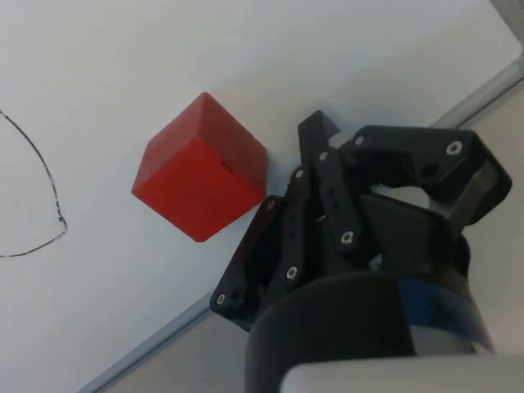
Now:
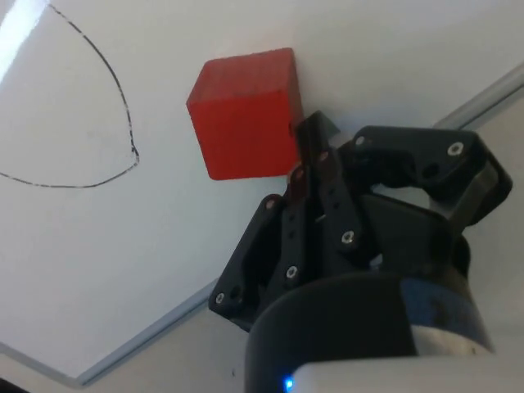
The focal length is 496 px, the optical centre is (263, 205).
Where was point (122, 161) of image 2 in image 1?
[49, 231]
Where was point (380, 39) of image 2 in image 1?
[289, 118]
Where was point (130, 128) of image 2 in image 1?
[56, 200]
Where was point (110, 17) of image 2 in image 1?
[32, 101]
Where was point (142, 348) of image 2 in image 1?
out of view
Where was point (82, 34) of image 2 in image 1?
[4, 117]
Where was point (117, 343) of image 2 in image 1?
out of view
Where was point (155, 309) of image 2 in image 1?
[92, 367]
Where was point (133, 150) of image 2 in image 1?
[60, 219]
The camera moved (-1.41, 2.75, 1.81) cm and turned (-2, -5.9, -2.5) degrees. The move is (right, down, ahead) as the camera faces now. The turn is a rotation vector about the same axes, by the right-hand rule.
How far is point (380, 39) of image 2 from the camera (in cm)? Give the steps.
Match in image 1: (289, 118)
Lens distortion: small
Without the rotation = (289, 118) rotated by (2, 5.9, 2.5) degrees = (345, 101)
Parallax in y = 101 - 39 = 62 px
Pixels from centre = 101 - 205 = -104 px
Depth = (focal length * move down - pixels from centre * move ahead) / parallax = (496 * 2.75 - (-104) * 1.81) / 62 = (1364 - (-188.24)) / 62 = 1552.24 / 62 = 25.0 cm
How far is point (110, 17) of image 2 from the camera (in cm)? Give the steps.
Match in image 1: (32, 101)
Lens distortion: small
Without the rotation = (32, 101) rotated by (2, 5.9, 2.5) degrees = (95, 79)
Parallax in y = 79 - 17 = 62 px
Pixels from centre = 79 - 205 = -126 px
Depth = (focal length * move down - pixels from centre * move ahead) / parallax = (496 * 2.75 - (-126) * 1.81) / 62 = (1364 - (-228.06)) / 62 = 1592.06 / 62 = 25.7 cm
